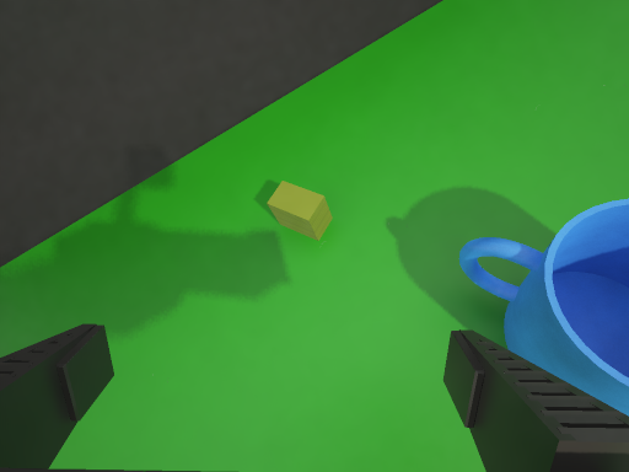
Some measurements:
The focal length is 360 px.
1. Q: fingertip offset to pixel (101, 413) in gripper frame, in millimeters?
148mm left, 146mm down and 121mm forward, gripper frame.
2. Along the approach direction, how far is the mug past the fingertips, in millimeters?
It's 114mm.
3. How far forward is the block, measured from the fingertips along where the gripper points, in millimeters?
About 175mm, forward only.
4. In gripper-forward terms, how far away is pixel (326, 277) from the tips, in millimeters?
Approx. 163mm.
5. What's the distance between the gripper's fingertips and pixel (192, 167), in millimeters?
The gap is 305mm.
6. To get my fingers lined up with the mug, which way and how far do I move sideways, in millimeters?
176mm right, roughly.
